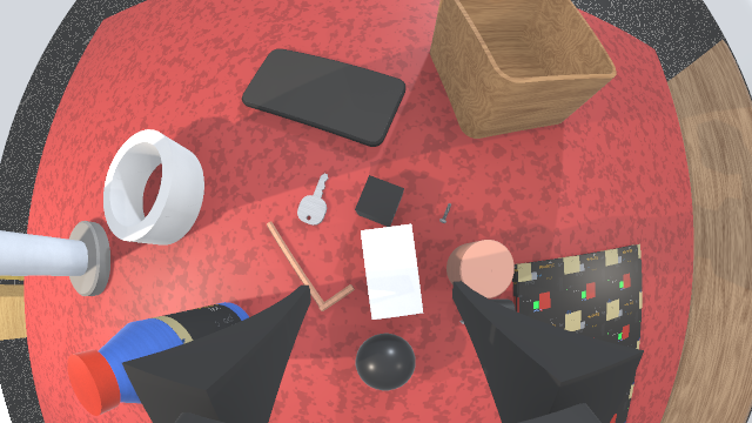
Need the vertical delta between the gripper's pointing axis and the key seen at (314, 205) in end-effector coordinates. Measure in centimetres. 4.0 cm up
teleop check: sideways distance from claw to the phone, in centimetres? 4.6 cm to the left
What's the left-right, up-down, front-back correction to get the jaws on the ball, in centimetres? 0.3 cm to the right, 5.3 cm down and 0.5 cm forward
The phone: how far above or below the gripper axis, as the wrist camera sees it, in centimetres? 13.3 cm up
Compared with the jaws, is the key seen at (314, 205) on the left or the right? left
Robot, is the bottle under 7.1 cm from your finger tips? nope
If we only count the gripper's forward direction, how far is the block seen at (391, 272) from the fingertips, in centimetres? ~2.4 cm
